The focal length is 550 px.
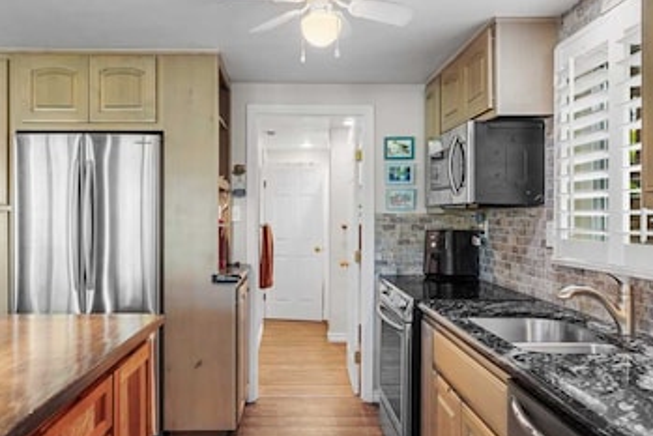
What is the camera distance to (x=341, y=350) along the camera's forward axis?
18.9 ft

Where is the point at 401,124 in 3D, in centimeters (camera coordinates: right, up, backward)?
(56, 70, -421)

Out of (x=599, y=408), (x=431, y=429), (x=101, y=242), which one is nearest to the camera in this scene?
(x=599, y=408)

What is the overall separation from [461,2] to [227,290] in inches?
80.9

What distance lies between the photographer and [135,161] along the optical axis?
3.30 m

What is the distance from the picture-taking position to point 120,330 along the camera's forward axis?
6.51ft

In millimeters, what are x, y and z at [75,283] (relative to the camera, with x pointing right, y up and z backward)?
(-1500, -392, -3248)

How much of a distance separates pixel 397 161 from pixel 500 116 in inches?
54.5

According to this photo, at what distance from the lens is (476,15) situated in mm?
2785

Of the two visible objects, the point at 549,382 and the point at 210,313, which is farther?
the point at 210,313

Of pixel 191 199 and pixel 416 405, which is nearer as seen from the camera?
pixel 416 405

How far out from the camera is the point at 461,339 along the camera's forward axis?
214cm

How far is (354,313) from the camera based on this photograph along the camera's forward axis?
14.6ft

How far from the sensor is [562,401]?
1.30 metres

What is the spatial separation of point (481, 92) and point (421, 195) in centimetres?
134

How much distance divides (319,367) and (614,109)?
3.61 meters

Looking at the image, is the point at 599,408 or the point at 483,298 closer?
the point at 599,408

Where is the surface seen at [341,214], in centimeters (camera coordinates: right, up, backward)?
(16, 4, -643)

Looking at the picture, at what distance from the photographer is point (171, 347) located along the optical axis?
337 cm

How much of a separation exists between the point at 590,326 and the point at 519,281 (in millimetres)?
957

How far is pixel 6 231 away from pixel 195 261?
1145mm

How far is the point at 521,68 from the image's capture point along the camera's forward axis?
279 cm

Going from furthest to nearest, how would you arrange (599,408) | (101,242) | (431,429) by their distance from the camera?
1. (101,242)
2. (431,429)
3. (599,408)
